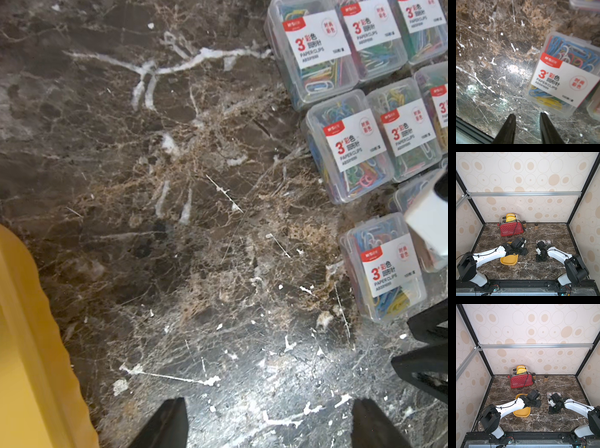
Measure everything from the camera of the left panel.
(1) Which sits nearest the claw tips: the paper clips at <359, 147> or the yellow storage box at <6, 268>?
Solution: The yellow storage box.
